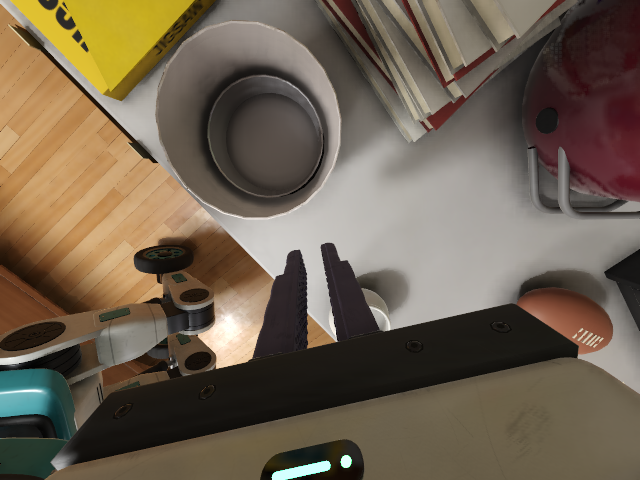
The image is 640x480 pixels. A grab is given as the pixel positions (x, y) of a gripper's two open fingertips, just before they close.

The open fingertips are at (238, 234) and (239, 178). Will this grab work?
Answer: Yes

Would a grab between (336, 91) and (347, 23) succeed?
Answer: No

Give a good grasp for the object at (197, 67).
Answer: [[260, 78], [264, 7]]

